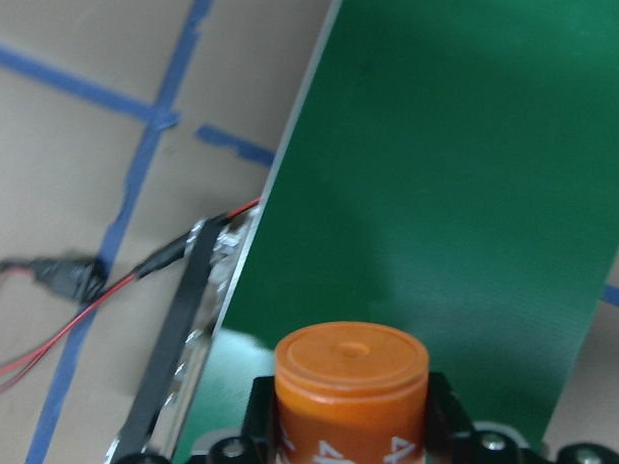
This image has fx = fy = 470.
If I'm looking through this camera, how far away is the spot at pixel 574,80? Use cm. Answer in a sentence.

The spot at pixel 574,80 appears at a camera distance of 19.3cm.

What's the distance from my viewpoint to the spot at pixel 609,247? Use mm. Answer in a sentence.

The camera is separated from the spot at pixel 609,247 by 198mm.

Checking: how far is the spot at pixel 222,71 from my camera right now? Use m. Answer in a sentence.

The range from the camera to the spot at pixel 222,71 is 0.255m.

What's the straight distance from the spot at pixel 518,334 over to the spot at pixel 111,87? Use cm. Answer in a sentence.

The vector from the spot at pixel 518,334 to the spot at pixel 111,87 has a length of 23.7cm.

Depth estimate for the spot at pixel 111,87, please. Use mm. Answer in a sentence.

The spot at pixel 111,87 lies at roughly 253mm from the camera.

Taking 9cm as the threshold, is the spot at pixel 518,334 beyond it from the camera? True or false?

True.

